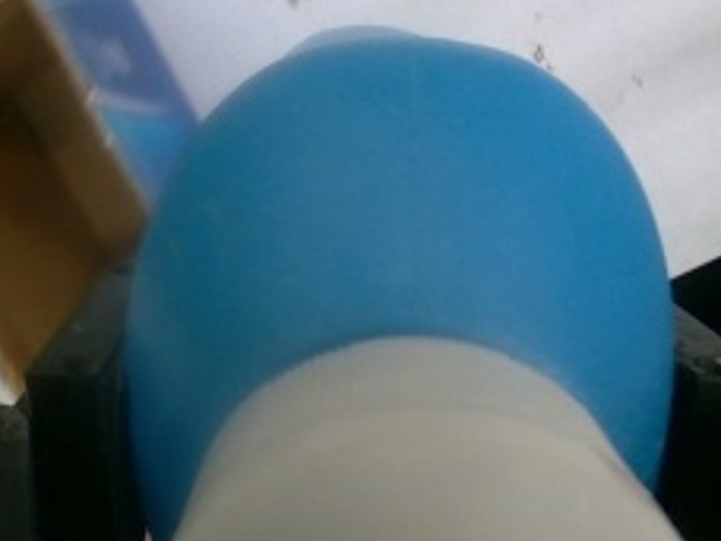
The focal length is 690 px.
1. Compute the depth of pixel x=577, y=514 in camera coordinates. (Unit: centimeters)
approx. 5.1 centimeters
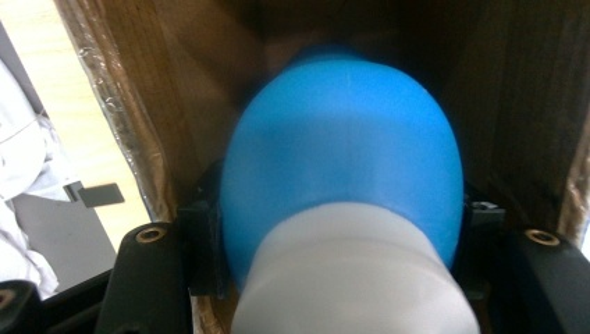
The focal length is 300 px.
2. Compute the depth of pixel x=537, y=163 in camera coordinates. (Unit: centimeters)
approx. 7.2 centimeters
